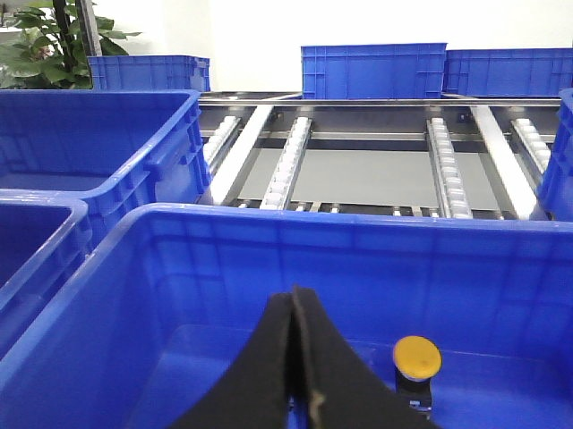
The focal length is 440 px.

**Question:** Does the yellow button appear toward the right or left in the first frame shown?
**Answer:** right

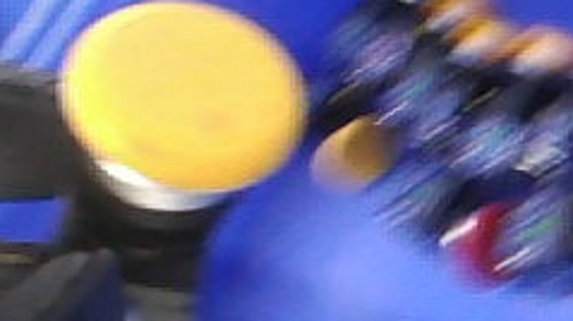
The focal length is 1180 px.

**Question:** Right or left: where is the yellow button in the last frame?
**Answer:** left

